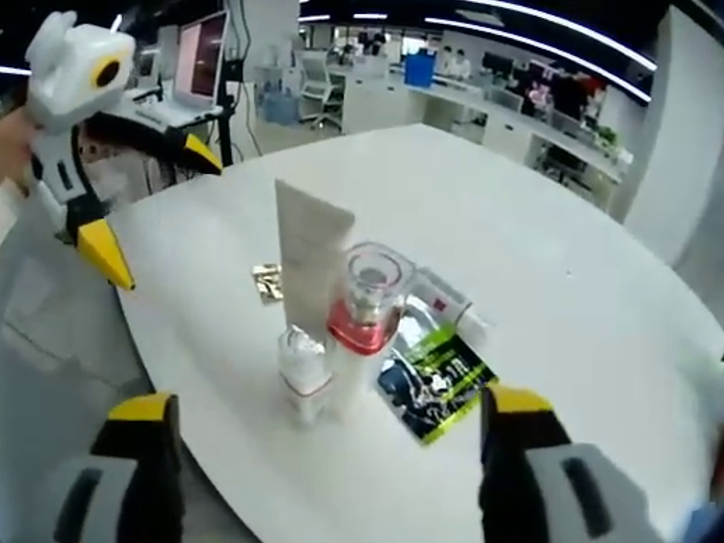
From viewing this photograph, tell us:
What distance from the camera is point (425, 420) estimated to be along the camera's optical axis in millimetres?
248

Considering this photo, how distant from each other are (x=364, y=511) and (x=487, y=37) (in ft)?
19.474

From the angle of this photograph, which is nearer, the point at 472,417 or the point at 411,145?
the point at 472,417

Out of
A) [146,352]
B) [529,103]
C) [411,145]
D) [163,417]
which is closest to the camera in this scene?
[163,417]

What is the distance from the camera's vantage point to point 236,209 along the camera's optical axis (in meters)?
0.467

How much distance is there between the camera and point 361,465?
0.212 meters

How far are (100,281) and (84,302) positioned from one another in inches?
1.83

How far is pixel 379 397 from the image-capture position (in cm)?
26.3

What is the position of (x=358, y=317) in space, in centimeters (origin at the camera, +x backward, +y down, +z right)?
(-16.0, 2.5, -0.2)

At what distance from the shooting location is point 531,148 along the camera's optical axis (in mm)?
1872

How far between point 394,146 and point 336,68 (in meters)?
2.855

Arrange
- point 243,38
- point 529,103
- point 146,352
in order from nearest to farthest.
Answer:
1. point 146,352
2. point 529,103
3. point 243,38

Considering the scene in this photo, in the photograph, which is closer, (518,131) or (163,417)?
(163,417)

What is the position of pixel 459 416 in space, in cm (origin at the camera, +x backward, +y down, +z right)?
(-25.3, 14.1, 9.8)

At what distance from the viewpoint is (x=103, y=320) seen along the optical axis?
260mm

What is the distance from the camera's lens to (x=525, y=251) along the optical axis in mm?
484

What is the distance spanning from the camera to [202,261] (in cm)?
36.5

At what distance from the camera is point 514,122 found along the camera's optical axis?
180.9cm

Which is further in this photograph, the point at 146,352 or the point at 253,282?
the point at 253,282

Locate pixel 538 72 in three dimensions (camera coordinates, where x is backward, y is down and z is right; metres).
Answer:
(-2.963, -2.800, 2.654)

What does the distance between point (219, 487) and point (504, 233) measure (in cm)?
57.4

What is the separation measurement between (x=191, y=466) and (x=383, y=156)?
750mm

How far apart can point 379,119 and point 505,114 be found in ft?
3.946
